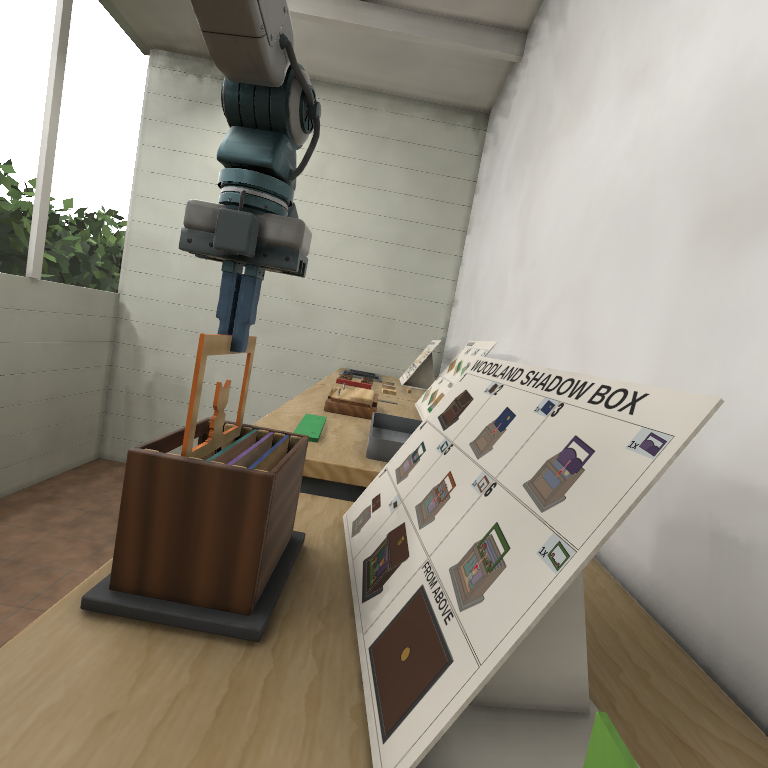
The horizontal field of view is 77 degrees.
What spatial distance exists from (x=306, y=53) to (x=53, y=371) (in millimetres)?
2149

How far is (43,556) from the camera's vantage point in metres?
1.85

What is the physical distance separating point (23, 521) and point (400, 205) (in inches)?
98.74

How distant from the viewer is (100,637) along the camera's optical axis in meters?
0.37

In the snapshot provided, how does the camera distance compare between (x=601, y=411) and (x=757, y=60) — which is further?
(x=757, y=60)

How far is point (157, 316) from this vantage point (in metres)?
2.95

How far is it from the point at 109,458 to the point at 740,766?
10.993 feet

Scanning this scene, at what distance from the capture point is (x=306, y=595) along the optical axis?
475 mm

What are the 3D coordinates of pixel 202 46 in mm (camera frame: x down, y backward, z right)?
(-1903, -2690, -1023)

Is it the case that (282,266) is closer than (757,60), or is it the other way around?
(282,266)

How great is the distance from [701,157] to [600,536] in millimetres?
633

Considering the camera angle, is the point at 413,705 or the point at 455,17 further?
the point at 455,17

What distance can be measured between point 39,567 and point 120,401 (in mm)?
1396

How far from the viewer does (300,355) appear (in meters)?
2.97

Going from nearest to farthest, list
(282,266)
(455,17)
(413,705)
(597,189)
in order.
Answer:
(413,705) < (282,266) < (597,189) < (455,17)

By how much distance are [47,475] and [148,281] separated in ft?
4.05

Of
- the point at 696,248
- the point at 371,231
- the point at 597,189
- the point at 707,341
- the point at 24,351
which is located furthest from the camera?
the point at 371,231

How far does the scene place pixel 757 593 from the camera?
442 millimetres

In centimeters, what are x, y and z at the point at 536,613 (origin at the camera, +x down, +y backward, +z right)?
(13.0, -27.0, 8.6)

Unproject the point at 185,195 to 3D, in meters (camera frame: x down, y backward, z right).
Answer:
(-1.139, -2.883, -1.199)

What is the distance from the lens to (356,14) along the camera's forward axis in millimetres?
2090

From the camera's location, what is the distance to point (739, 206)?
561 millimetres

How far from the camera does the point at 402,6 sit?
207.6 cm
